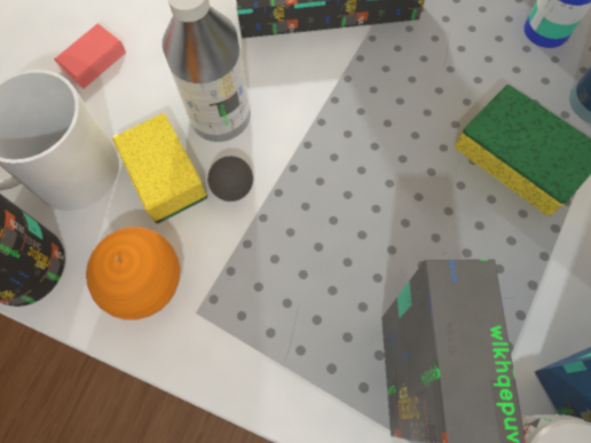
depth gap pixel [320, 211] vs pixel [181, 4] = 12.7 cm.
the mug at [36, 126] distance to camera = 50.3 cm.
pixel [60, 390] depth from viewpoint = 121.4 cm.
